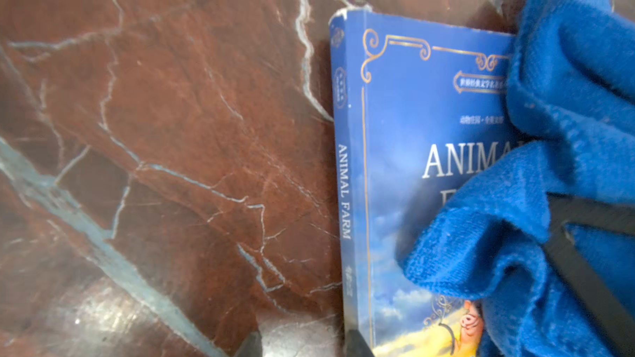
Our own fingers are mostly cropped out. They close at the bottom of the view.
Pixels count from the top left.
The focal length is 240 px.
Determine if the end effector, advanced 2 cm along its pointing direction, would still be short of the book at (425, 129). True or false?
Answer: True.
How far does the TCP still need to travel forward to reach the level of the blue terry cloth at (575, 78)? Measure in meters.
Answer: ~0.052 m.
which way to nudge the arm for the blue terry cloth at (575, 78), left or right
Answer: Right.
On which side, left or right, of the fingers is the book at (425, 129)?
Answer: Right.
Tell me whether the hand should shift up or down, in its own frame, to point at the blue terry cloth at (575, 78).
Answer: Up.
